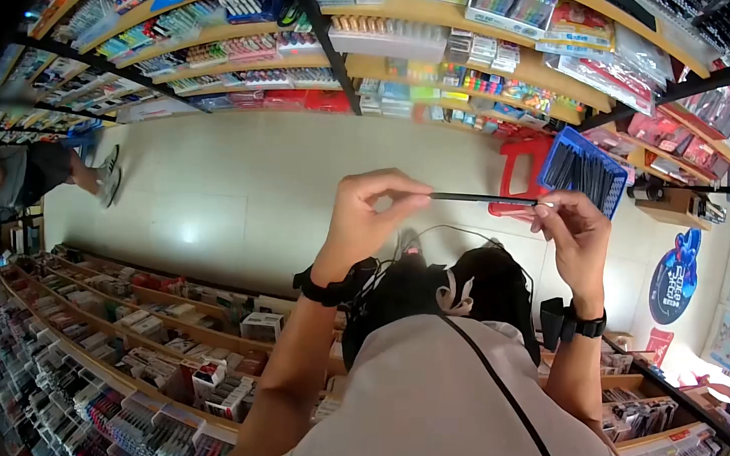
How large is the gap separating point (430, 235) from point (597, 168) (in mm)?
794

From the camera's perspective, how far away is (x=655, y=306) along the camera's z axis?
1.367 meters

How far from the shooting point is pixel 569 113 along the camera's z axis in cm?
87.2

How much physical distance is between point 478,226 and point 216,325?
51.04 inches

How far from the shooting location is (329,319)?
15.02 inches

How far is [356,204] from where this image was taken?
32.3 centimetres

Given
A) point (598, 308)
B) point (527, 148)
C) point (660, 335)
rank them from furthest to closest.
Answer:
point (660, 335), point (527, 148), point (598, 308)

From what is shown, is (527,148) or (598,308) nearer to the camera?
(598,308)

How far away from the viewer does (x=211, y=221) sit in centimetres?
157.5

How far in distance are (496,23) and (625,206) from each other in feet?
4.725

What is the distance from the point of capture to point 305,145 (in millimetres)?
1409

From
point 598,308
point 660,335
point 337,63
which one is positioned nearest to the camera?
point 598,308

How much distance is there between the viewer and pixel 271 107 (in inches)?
52.45

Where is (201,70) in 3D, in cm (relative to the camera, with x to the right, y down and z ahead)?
(-65.4, -61.7, 96.3)

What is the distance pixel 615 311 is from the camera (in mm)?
1396

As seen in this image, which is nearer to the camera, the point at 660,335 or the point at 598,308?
the point at 598,308

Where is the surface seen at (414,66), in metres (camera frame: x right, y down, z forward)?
(0.136, -0.536, 0.914)

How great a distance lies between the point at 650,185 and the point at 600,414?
1.522 meters

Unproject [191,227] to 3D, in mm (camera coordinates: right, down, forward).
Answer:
(-1038, -37, 1640)

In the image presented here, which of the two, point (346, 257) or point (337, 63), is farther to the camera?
point (337, 63)

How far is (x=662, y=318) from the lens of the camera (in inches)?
53.78

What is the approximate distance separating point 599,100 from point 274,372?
105.8cm

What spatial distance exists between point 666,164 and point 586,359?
1474mm
